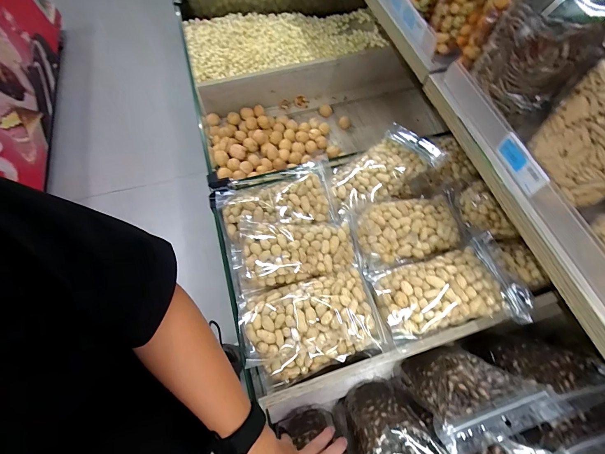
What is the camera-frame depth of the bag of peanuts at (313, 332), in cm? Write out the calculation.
Edge pixels: (250, 347), (370, 300)
True size across the view ≈ 19.8 cm
Size in the image = sqrt((370 - 250)^2 + (347 - 300)^2) = 129 px
Focal length ≈ 310 px
Depth = focal length * true size / size in the image = 310 * 19.8 / 129 = 47.6 cm
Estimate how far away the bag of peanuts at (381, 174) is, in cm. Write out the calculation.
Edge pixels: (338, 214), (433, 143)
True size across the view ≈ 22.9 cm
Size in the image = sqrt((433 - 338)^2 + (214 - 143)^2) = 119 px
Depth = focal length * true size / size in the image = 310 * 22.9 / 119 = 59.7 cm
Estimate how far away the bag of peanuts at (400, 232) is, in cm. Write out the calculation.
Edge pixels: (356, 243), (456, 219)
True size across the view ≈ 17.8 cm
Size in the image = sqrt((456 - 356)^2 + (243 - 219)^2) = 103 px
Depth = focal length * true size / size in the image = 310 * 17.8 / 103 = 53.6 cm
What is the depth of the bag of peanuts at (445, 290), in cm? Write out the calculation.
Edge pixels: (379, 311), (537, 263)
True size across the view ≈ 25.7 cm
Size in the image = sqrt((537 - 379)^2 + (311 - 263)^2) = 165 px
Depth = focal length * true size / size in the image = 310 * 25.7 / 165 = 48.3 cm
